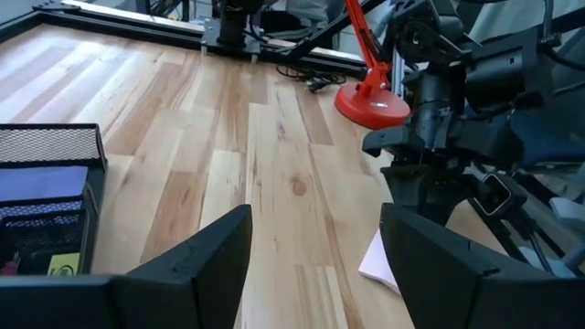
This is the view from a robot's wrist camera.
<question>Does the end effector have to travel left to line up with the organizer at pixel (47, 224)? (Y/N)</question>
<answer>Y</answer>
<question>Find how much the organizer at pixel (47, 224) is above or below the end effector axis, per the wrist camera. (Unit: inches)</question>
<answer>2.6 inches down</answer>
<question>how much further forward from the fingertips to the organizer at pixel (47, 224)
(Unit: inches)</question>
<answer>4.2 inches</answer>
